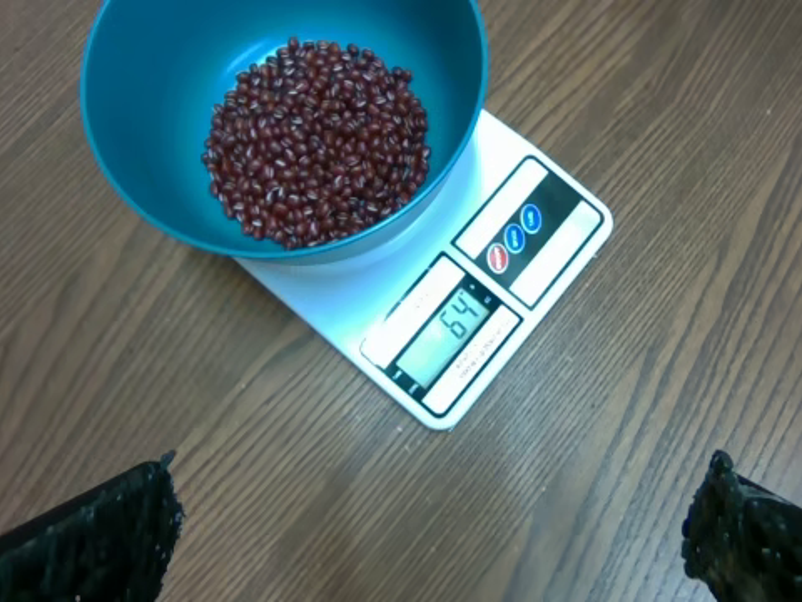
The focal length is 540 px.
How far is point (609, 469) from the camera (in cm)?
28.0
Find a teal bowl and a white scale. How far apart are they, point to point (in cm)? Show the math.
Teal bowl: pixel (171, 49), depth ≈ 26.0 cm
White scale: pixel (428, 306), depth ≈ 28.1 cm
Offset across the image ≈ 17.5 cm
Depth offset = 28.1 - 26.0 = 2.1 cm
Straight-line distance = √(offset across the image² + depth offset²) = √(17.5² + 2.1²) = 17.6 cm
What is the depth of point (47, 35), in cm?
34.7
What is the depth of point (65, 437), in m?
0.288
